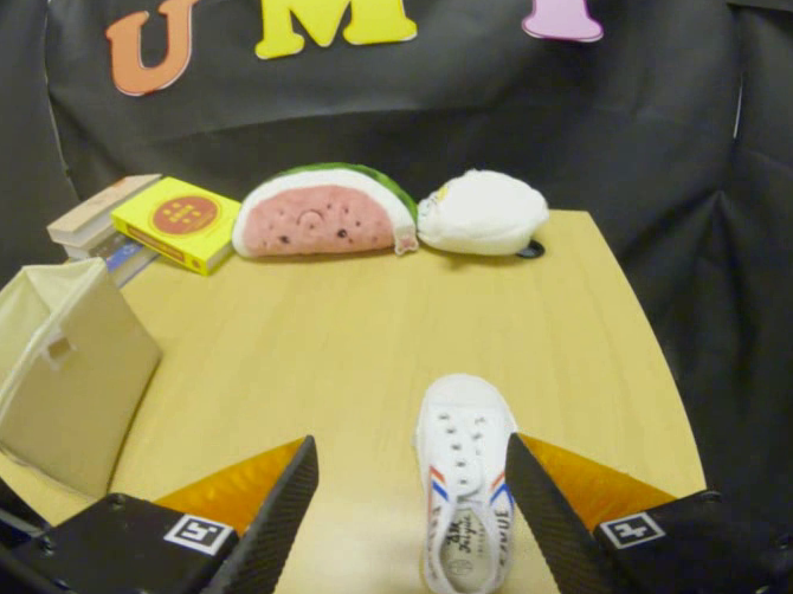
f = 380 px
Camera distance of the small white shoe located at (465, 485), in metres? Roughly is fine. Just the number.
0.23
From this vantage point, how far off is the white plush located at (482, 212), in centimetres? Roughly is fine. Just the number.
52
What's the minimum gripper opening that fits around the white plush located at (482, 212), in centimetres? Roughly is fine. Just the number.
19
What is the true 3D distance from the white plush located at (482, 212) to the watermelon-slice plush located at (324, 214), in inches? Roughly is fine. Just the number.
9
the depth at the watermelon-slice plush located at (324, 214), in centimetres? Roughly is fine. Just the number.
54
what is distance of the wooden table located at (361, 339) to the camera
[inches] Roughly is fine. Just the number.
17
